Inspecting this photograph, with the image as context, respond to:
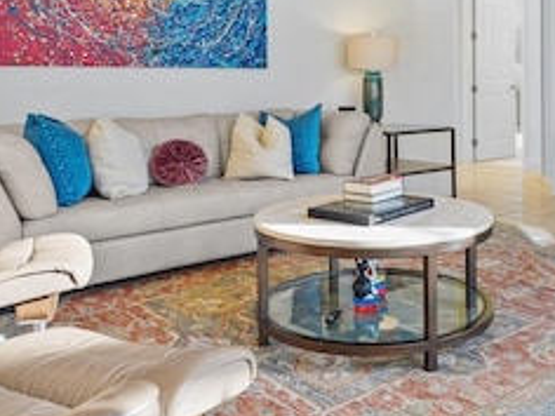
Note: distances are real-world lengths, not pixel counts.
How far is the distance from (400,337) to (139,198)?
162 cm

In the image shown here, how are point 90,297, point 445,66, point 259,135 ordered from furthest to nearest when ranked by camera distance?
point 445,66
point 259,135
point 90,297

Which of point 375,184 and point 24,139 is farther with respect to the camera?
point 24,139

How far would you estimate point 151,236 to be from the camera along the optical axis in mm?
3668

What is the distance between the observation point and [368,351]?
2528 millimetres

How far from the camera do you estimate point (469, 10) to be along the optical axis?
759 centimetres

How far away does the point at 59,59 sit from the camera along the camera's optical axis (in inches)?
165

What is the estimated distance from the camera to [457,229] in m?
2.57

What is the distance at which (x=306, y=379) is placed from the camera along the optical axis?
99.3 inches

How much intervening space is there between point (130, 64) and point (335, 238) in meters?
2.39

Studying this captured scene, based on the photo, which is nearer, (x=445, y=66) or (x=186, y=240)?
(x=186, y=240)

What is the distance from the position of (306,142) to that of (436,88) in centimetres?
198

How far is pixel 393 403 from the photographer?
91.2 inches

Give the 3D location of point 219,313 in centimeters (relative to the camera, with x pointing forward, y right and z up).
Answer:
(320, -22, -42)

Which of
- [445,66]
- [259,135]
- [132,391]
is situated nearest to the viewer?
[132,391]

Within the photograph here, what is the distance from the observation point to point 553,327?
2830mm

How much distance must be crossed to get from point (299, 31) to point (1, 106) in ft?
6.72

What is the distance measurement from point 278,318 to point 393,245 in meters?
0.66

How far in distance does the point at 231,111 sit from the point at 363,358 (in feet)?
8.63

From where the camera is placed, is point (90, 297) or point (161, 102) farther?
point (161, 102)

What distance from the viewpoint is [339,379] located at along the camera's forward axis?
8.24ft

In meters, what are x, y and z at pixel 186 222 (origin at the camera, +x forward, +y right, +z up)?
(3.77, -0.43, -0.05)

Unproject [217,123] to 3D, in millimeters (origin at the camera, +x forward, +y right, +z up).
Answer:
(4425, -342, 508)
